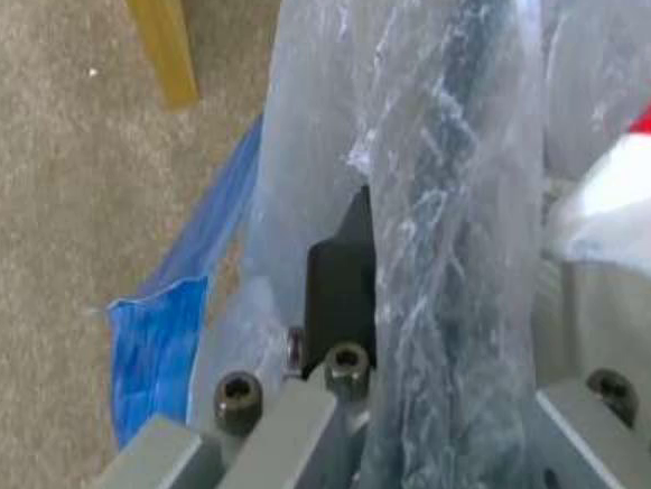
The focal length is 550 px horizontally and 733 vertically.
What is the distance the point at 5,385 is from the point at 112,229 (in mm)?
110

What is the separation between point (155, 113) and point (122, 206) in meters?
0.063

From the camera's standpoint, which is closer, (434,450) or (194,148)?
(434,450)

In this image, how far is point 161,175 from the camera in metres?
0.426

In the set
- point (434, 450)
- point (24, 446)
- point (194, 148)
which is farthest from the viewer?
point (194, 148)

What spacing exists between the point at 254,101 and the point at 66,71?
6.23 inches

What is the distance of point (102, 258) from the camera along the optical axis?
0.411 metres

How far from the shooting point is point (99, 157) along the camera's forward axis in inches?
16.95

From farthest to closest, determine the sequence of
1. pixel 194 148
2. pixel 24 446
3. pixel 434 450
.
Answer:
1. pixel 194 148
2. pixel 24 446
3. pixel 434 450

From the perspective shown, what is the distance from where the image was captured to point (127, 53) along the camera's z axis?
0.453m

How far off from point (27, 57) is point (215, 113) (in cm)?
16.5

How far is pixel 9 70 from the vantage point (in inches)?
17.73

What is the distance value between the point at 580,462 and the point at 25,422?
398 millimetres

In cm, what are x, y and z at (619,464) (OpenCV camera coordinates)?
(4.2, 2.4, 7.8)

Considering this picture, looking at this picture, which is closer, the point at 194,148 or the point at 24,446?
the point at 24,446

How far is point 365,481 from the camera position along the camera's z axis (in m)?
0.098

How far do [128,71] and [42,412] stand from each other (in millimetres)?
209

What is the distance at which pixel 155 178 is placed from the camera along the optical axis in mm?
426

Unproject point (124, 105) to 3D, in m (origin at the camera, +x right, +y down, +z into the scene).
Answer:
(-0.162, -0.084, 0.441)

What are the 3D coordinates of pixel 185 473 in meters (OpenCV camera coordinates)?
(-0.021, 0.026, 0.083)

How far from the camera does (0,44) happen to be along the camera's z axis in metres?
0.456

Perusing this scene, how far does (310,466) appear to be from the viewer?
0.084 m
